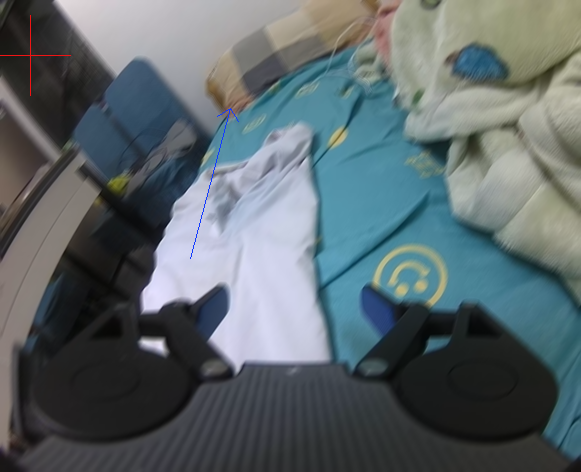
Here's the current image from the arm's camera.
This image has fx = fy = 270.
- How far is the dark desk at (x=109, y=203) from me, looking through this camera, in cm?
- about 80.1 cm
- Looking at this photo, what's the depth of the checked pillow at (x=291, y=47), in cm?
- about 82.6 cm
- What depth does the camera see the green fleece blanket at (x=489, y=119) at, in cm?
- about 18.6 cm
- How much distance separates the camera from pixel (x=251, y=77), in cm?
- about 88.7 cm
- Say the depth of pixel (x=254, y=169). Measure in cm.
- about 45.3 cm
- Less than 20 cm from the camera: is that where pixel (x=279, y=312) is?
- no
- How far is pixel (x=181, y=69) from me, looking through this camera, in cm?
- about 109.8 cm
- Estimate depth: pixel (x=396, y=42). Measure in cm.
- about 30.8 cm
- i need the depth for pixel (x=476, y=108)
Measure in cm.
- about 19.2 cm
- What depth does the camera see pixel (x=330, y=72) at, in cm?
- about 71.8 cm
